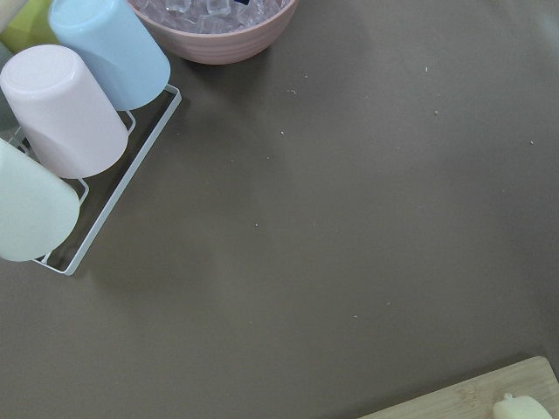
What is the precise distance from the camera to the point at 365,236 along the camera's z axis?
1.389ft

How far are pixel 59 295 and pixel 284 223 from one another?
230mm

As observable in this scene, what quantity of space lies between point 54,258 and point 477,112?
0.49 metres

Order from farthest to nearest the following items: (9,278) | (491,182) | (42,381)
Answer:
(491,182) > (9,278) > (42,381)

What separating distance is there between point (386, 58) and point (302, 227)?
240 millimetres

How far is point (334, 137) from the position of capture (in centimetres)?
45.7

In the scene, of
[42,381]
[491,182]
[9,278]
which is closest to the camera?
[42,381]

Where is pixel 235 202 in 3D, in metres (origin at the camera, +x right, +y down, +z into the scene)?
(-0.047, -0.009, 0.428)

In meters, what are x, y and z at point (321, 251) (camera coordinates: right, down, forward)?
(0.043, 0.041, 0.416)

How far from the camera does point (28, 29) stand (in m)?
0.33

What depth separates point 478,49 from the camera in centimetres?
50.4

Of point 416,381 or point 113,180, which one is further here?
point 113,180

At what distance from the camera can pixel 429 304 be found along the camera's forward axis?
0.41m

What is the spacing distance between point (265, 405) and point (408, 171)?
281mm

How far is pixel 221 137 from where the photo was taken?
1.481ft

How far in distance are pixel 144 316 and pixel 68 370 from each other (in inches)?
3.17

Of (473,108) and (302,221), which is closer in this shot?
(302,221)

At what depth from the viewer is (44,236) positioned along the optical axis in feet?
1.00

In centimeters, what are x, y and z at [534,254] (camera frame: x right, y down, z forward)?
(26.7, 4.5, 42.7)

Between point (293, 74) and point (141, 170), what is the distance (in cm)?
20.7

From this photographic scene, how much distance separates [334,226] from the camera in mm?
425

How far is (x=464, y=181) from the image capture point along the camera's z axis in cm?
44.8

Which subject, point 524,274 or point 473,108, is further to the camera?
point 473,108
